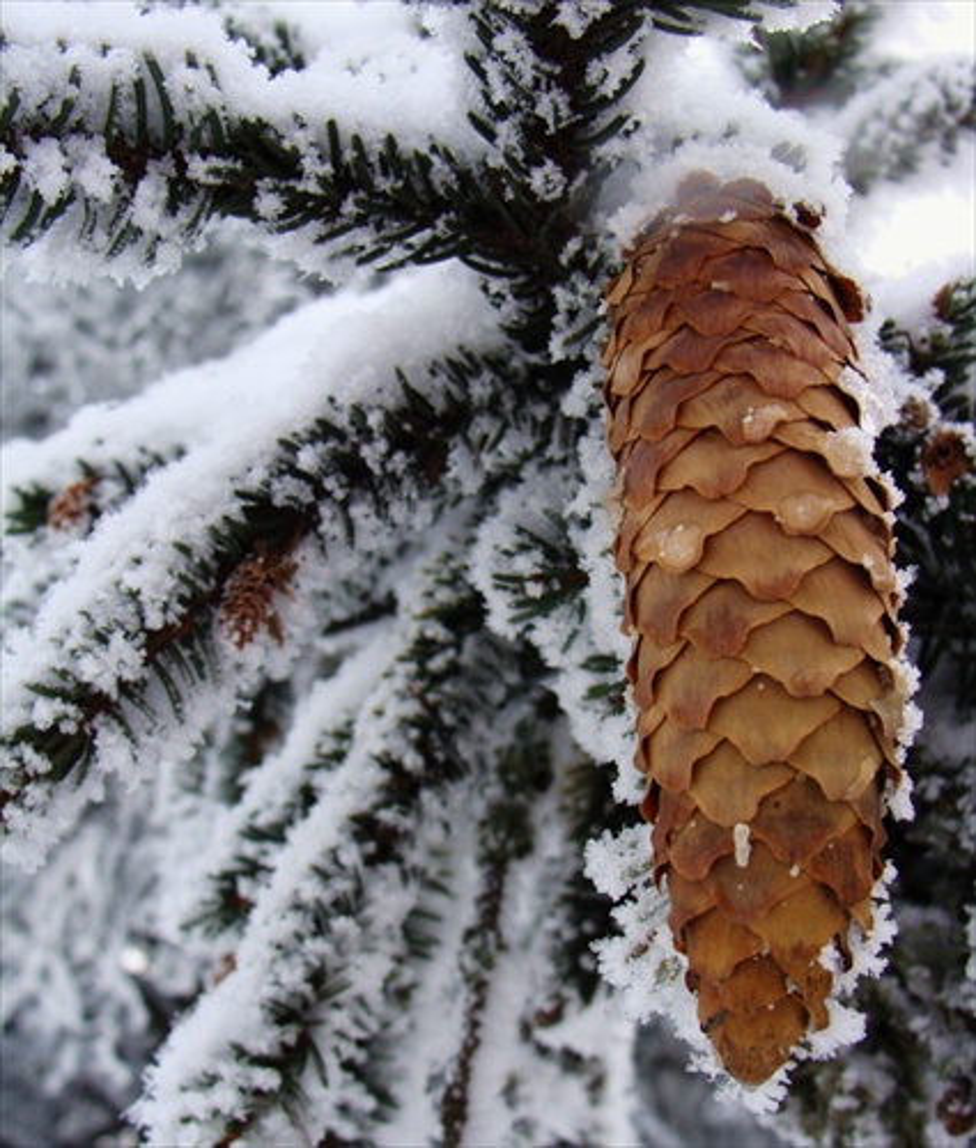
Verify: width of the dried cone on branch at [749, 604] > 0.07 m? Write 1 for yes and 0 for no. 0
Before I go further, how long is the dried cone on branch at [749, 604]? 0.120 m
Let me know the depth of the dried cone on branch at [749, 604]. 0.239 m
